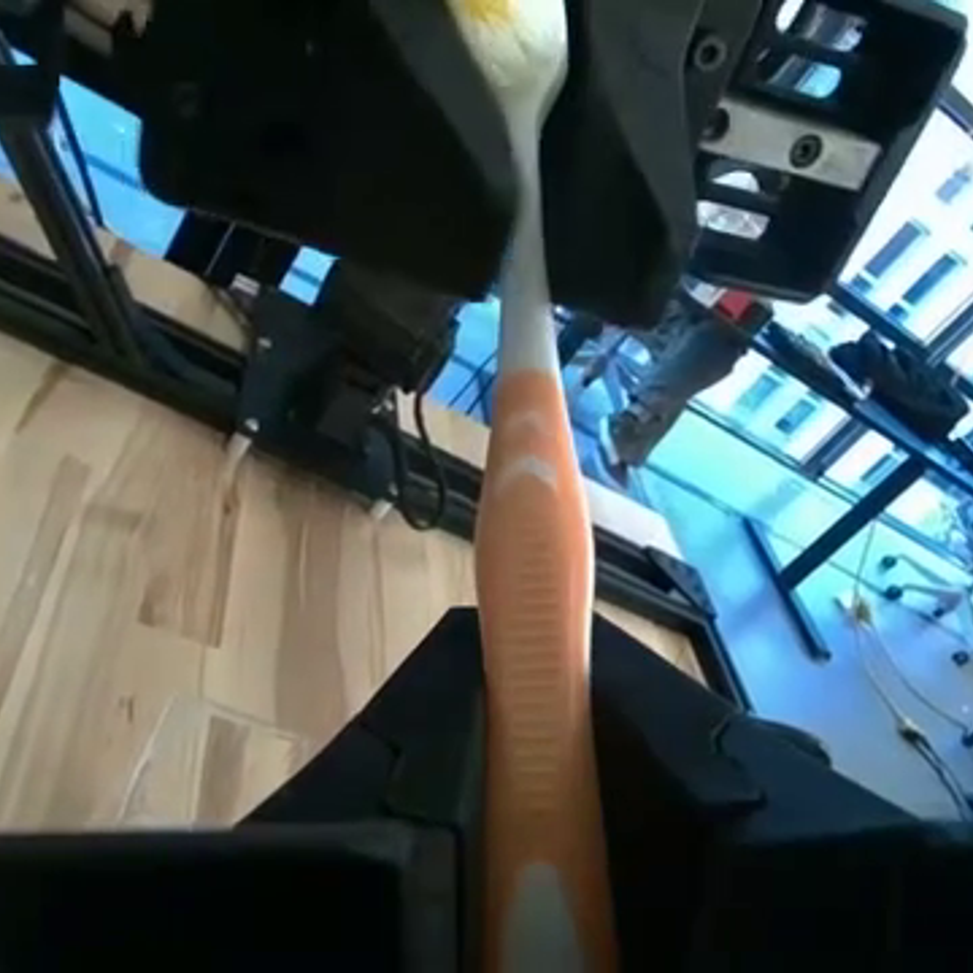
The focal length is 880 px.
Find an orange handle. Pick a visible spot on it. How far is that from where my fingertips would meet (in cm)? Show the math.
Where the fingertips would meet: at (529, 635), depth ≈ 10.9 cm
Orange handle: at (550, 901), depth ≈ 7.6 cm
Forward = object depth - fingertip depth = 7.6 - 10.9 = -3.3 cm
Right of the fingertips ≈ -0.1 cm
Down from the fingertips ≈ 1.8 cm
Total distance = sqrt(forward^2 + right^2 + down^2) = sqrt((-3.3)^2 + (-0.1)^2 + 1.8^2) = 3.8 cm
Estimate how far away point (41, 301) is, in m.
0.53
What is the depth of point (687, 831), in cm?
6.1
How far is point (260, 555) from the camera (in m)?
0.51
